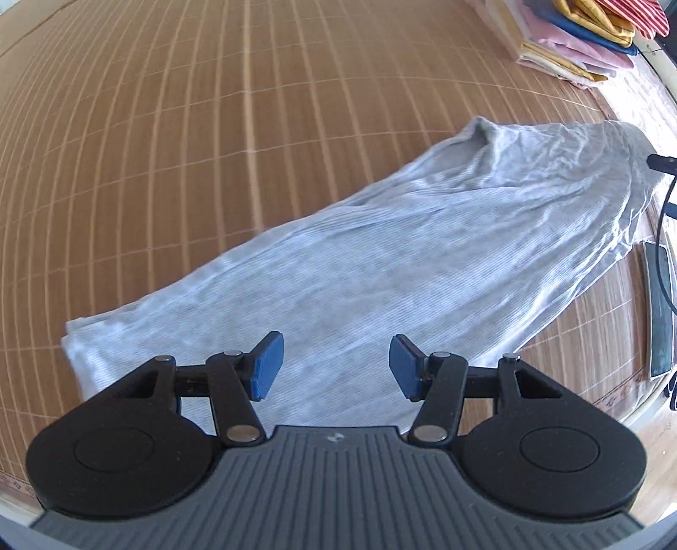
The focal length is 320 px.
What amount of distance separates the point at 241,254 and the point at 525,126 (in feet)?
0.938

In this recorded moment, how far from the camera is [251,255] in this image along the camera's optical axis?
8.04 inches

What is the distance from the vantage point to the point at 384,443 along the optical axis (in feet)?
0.198

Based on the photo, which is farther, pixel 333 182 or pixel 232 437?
pixel 333 182

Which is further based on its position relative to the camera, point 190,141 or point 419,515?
point 190,141

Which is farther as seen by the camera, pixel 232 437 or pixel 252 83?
pixel 252 83

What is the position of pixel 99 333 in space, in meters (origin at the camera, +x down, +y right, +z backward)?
(0.040, -0.181, -0.189)

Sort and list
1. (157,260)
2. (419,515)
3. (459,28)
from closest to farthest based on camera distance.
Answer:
(419,515)
(157,260)
(459,28)

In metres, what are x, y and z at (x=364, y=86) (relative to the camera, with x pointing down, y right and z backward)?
(-0.175, 0.024, -0.245)

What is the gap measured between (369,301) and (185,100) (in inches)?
9.68

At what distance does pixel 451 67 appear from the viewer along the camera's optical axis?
26.1cm

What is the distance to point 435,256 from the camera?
214 millimetres

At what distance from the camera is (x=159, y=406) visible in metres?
0.067

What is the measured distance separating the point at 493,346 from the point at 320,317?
124 mm

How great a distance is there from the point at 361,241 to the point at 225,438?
0.557ft

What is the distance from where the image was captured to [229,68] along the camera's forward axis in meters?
0.245

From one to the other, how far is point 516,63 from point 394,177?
0.881 feet

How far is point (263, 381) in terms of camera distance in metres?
0.104

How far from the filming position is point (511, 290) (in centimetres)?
21.3

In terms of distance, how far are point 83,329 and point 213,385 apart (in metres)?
0.192

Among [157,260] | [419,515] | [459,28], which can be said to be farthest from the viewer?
[459,28]

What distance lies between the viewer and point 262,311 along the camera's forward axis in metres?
0.203

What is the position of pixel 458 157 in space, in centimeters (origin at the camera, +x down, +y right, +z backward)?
(-10.0, 9.7, -22.9)
